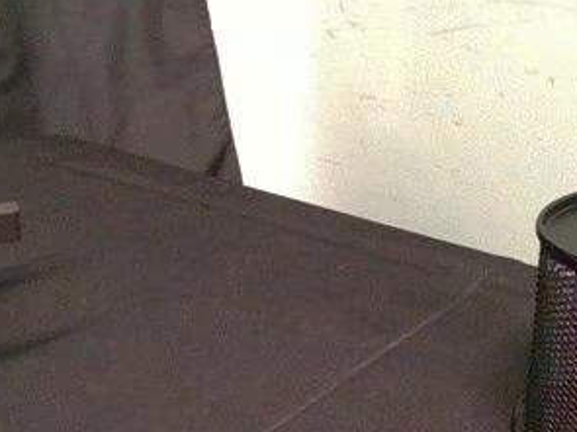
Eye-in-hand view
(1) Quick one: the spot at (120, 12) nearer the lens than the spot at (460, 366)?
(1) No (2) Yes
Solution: (1)
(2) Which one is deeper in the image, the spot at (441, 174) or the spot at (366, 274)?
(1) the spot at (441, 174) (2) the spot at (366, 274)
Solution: (1)
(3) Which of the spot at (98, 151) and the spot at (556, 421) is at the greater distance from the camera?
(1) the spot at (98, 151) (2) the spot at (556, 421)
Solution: (1)
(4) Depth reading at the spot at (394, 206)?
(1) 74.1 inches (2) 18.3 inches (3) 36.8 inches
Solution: (3)
